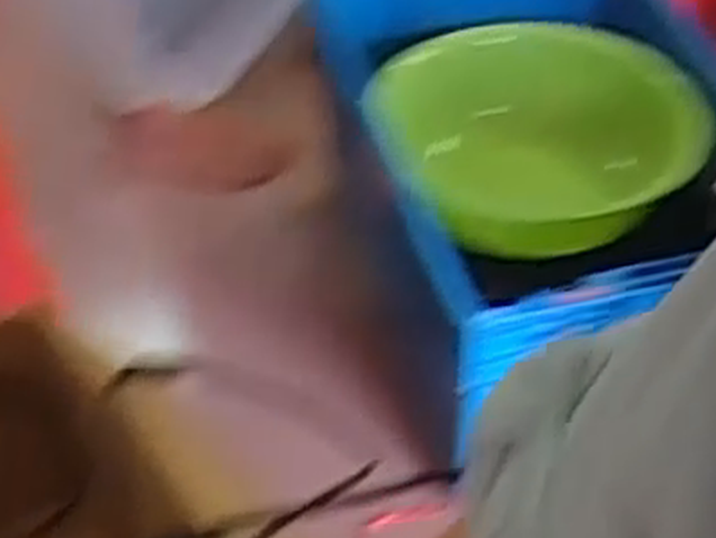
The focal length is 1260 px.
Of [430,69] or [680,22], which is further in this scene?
[680,22]

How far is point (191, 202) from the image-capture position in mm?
1577

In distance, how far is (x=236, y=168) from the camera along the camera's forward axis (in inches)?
61.50

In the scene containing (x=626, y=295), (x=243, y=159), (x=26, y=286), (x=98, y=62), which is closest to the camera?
(x=626, y=295)

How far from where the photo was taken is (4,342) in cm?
64.2

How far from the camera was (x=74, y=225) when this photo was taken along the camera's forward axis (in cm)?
153.9

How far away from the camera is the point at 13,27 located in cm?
130.1

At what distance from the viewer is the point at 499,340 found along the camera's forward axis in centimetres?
107.0

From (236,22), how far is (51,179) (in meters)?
0.282

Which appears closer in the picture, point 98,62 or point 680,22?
point 98,62

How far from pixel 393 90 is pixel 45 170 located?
0.410 m

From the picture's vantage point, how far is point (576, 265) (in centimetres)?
128.3

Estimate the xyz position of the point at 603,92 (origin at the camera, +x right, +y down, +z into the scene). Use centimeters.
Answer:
(28.6, -20.6, 145.6)

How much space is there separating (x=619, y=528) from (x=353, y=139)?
1332 millimetres

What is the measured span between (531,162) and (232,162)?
36.8 cm

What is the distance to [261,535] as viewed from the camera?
1.827ft

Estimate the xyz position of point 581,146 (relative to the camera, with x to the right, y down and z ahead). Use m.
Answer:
(0.264, -0.144, 1.471)

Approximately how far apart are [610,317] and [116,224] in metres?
0.713

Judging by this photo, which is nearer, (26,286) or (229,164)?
(26,286)

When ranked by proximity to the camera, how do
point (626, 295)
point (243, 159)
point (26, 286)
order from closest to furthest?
point (626, 295) → point (26, 286) → point (243, 159)

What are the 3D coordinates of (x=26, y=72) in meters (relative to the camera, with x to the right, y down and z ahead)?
(-0.348, -0.206, 1.358)

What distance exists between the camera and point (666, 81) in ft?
4.776

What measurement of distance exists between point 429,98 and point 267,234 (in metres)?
0.329
